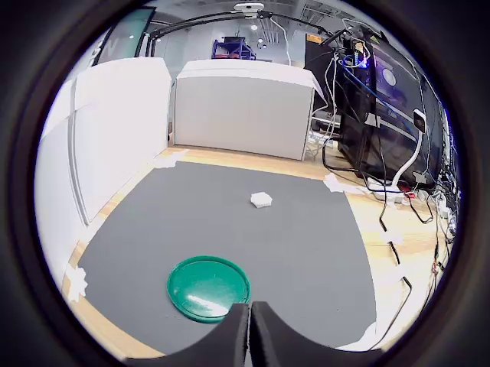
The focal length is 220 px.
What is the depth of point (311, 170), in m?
0.47
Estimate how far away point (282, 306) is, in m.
0.18
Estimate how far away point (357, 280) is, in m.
0.21
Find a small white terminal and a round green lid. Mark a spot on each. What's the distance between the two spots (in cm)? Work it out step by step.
Small white terminal: pixel (261, 200), depth ≈ 33.6 cm
Round green lid: pixel (208, 289), depth ≈ 19.5 cm
Difference across the image ≈ 10.4 cm
Depth difference = 33.6 - 19.5 = 14.1 cm
Total distance = √(difference across the image² + depth difference²) = √(10.4² + 14.1²) = 17.5 cm
